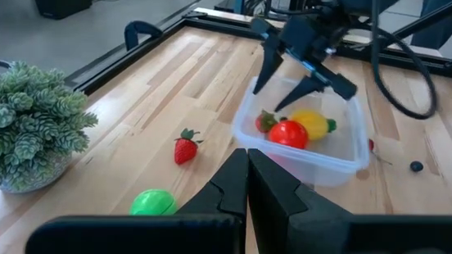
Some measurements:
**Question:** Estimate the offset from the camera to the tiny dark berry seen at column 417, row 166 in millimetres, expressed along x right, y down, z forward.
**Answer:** (277, 73, 383)

